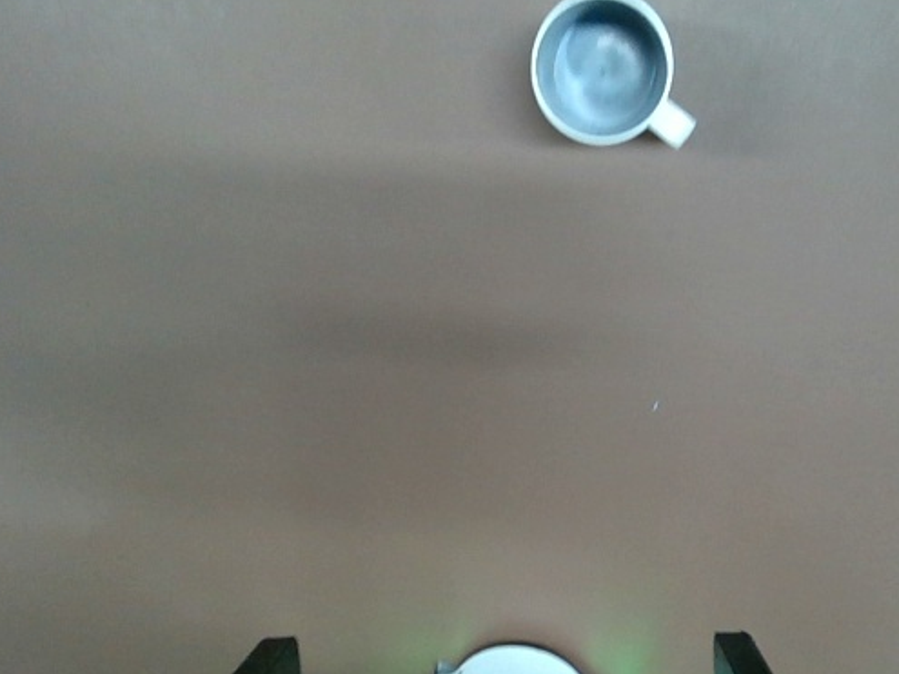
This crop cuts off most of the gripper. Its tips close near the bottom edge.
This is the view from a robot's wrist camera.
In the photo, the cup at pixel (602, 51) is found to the right of the gripper.
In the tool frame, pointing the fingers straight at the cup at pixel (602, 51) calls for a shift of 45 mm right and 252 mm up.
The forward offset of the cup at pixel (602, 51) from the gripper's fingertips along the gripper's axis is 345 mm.
